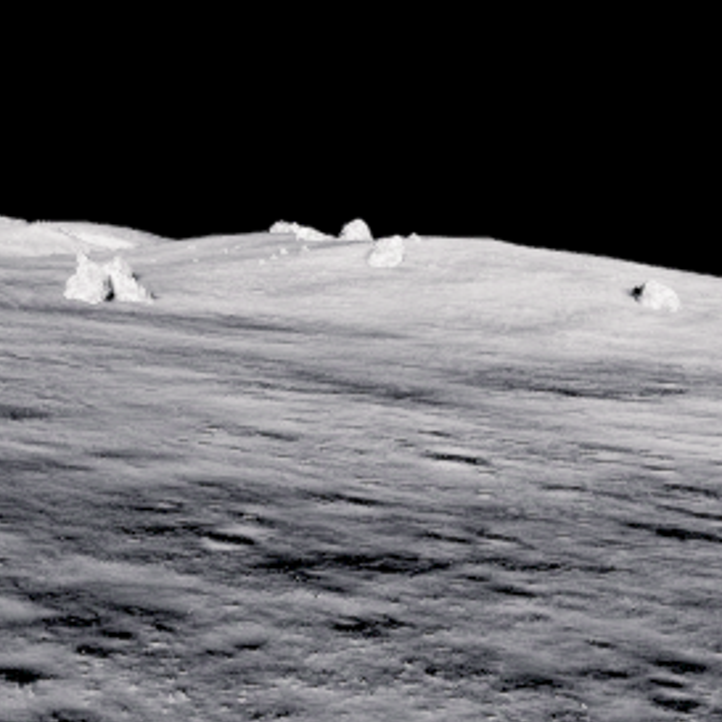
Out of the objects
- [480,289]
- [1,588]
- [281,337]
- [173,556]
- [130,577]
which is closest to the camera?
[1,588]

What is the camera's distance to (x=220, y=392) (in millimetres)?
27629

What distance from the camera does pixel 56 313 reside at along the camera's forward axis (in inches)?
1914

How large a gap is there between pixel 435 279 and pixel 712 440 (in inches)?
1835

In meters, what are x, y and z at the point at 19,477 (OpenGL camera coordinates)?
(-5.92, -1.88, -15.55)

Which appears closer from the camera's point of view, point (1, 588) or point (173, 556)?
point (1, 588)

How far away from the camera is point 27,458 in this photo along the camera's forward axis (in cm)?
1694

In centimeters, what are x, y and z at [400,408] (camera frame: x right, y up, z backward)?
(131, -134, -2806)

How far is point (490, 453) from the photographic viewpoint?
2241 centimetres

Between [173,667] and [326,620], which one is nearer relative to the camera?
[173,667]

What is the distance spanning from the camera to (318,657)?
31.6 ft

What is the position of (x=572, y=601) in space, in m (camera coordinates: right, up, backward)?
(2.86, -3.11, -12.15)

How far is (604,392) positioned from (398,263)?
42.1m

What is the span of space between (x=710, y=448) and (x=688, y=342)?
113ft

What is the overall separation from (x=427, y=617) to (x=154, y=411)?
46.3 feet

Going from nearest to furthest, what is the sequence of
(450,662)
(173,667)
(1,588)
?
1. (173,667)
2. (450,662)
3. (1,588)

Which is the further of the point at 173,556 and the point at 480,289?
the point at 480,289

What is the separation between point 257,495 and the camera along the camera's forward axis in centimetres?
1598

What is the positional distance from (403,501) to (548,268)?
65093 millimetres

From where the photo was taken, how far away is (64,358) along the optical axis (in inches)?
1251

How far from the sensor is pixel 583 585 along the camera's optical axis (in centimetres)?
1285

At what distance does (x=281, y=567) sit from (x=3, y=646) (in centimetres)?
401

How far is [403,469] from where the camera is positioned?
1958 centimetres
